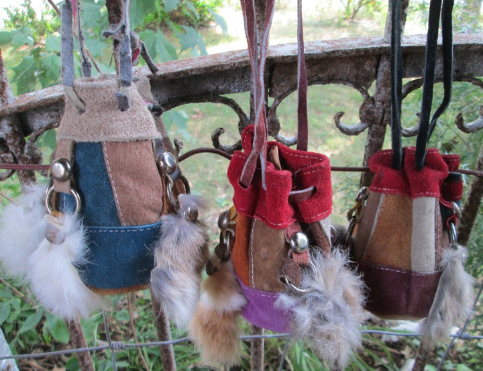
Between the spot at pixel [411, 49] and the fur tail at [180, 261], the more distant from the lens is the spot at pixel [411, 49].
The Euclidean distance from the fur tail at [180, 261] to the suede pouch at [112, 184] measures 7 cm.
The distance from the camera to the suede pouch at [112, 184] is 31 cm.
